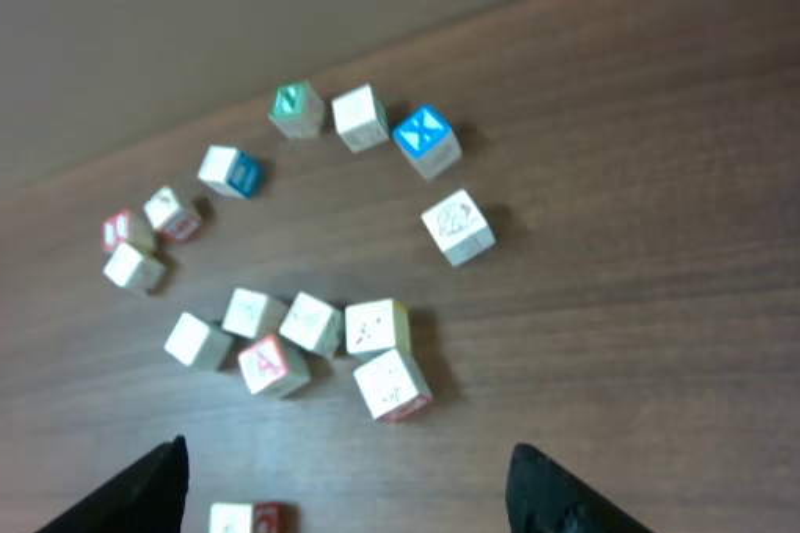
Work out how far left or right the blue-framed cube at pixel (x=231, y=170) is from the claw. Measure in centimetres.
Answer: Should be 9.3 cm left.
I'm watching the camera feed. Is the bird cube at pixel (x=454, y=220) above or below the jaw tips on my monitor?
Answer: In the 2D image, the bird cube at pixel (x=454, y=220) is above the jaw tips.
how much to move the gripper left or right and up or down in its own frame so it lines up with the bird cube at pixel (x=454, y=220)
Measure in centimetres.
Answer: It's 6.2 cm right and 2.1 cm down in the gripper's frame.
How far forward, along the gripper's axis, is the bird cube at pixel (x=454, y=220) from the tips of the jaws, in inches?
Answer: 8.6 in forward.
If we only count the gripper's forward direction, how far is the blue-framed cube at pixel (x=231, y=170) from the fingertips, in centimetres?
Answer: Around 32.7 cm to go.
